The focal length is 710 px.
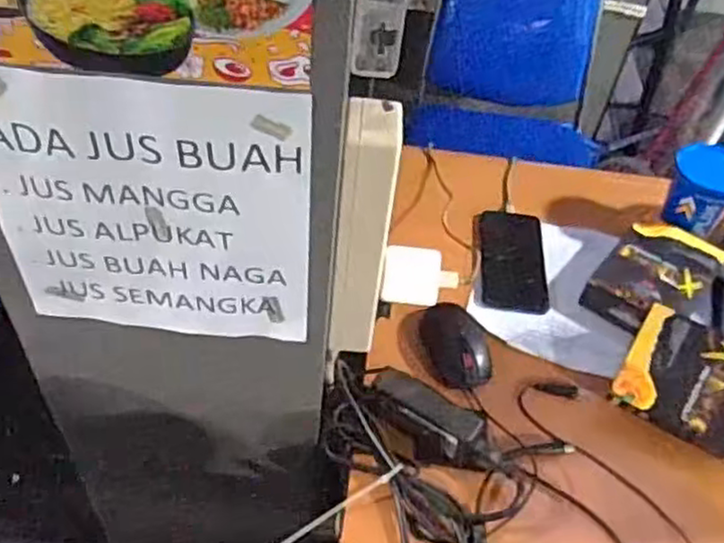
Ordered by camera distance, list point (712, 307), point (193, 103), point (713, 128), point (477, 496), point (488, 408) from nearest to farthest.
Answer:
1. point (193, 103)
2. point (477, 496)
3. point (488, 408)
4. point (712, 307)
5. point (713, 128)

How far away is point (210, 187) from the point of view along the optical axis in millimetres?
432

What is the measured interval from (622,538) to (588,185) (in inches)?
20.46

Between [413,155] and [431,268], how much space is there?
16.79 inches

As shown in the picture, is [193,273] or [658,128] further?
[658,128]

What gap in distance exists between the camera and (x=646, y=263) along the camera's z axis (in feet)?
2.73

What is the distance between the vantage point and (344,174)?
52.1 centimetres

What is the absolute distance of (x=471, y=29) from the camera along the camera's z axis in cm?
165.2

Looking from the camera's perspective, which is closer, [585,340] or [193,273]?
[193,273]

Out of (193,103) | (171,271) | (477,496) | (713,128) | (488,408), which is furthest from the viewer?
(713,128)

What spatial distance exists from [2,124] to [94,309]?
0.17m

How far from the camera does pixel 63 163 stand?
425mm

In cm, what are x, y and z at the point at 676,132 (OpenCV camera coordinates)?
(83.3, -37.2, 194.0)

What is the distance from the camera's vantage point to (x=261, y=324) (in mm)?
531

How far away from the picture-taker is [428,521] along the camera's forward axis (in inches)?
24.95

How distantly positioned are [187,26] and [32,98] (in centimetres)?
10.9

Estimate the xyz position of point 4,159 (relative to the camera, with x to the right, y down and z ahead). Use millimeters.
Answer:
(-221, -69, 429)

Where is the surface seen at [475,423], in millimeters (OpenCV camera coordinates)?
(102, 137, 656)

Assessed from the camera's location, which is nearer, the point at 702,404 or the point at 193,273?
the point at 193,273

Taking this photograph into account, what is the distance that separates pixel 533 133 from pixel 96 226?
141.9cm

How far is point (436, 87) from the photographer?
170.2 cm

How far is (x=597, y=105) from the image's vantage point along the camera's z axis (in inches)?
75.53

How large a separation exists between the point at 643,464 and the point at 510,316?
206 millimetres
